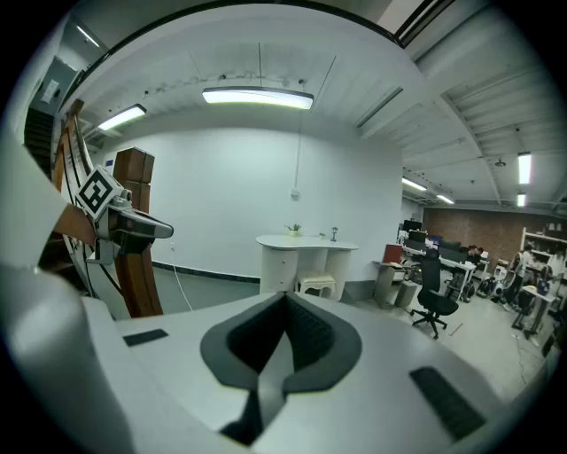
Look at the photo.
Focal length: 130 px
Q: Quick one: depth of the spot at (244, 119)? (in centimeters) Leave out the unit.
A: 158.0
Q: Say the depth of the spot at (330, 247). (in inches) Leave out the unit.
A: 53.8
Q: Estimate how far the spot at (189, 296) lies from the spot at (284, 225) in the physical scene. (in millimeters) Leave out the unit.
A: 1515
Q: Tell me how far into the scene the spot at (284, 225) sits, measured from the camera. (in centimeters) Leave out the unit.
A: 181.0
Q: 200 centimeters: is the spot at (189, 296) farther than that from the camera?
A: No.
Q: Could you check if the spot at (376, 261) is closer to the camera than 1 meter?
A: No.
